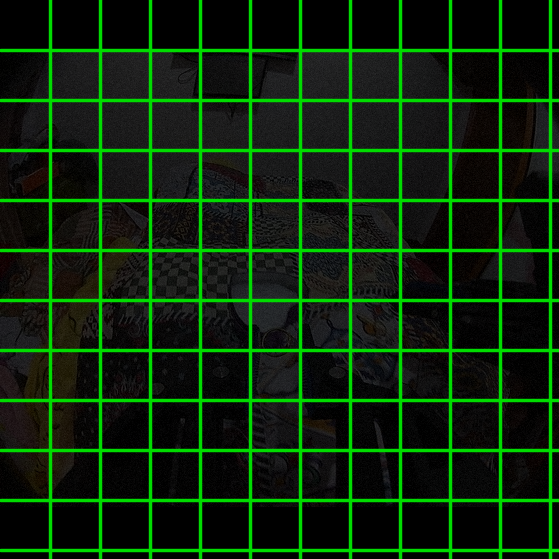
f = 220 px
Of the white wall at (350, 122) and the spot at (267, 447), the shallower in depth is the spot at (267, 447).
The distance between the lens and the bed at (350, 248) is 38.1cm.
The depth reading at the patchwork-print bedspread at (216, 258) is 33.5cm.
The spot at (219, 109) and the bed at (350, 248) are 124.2cm apart.
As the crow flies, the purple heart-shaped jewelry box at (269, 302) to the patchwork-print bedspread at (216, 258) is 13.2cm.
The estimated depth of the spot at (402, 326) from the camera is 23.8cm.
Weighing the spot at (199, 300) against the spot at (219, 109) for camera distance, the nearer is the spot at (199, 300).
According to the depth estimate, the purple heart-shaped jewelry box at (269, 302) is 25.8cm from the camera.
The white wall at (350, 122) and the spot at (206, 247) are 144.6cm apart.
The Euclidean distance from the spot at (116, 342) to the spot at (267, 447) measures 22.1cm.
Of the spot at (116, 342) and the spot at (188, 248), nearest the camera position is the spot at (116, 342).
